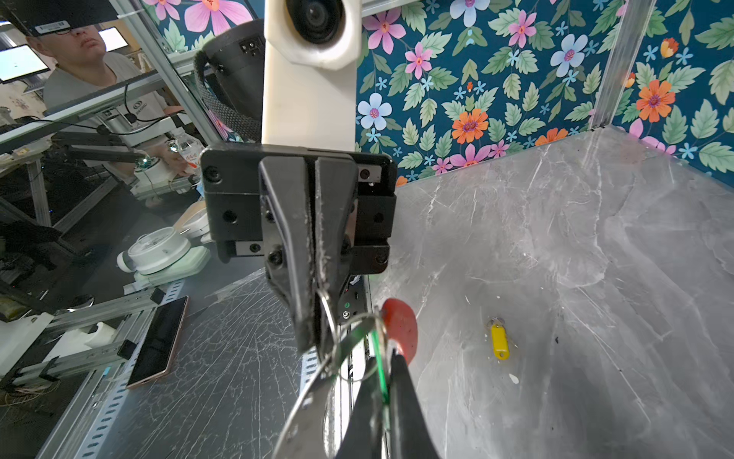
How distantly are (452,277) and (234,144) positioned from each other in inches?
17.16

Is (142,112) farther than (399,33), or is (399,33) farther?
(142,112)

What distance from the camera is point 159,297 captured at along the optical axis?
1.989ft

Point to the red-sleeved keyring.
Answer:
(398, 330)

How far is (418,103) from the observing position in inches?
26.48

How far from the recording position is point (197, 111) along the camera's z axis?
1.890 ft

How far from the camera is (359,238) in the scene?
0.161 metres

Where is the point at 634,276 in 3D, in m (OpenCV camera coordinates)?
(0.402, 0.085, 0.417)

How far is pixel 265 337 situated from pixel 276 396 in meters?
0.108

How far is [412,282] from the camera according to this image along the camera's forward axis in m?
0.503

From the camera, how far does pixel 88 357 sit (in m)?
0.515

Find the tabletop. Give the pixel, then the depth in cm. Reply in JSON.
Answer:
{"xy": [595, 238], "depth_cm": 48.0}

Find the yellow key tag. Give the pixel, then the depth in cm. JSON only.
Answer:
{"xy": [500, 342], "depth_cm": 38.8}

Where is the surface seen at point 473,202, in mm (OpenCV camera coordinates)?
(210, -41, 616)

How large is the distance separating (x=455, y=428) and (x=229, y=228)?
36.4cm

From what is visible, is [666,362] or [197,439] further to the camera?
[197,439]

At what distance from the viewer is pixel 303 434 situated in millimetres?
62

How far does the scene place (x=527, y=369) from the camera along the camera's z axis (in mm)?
364

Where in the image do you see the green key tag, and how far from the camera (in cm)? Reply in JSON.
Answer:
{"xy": [380, 369], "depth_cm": 8.1}

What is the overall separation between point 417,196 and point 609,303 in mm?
424

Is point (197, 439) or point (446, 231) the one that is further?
point (446, 231)
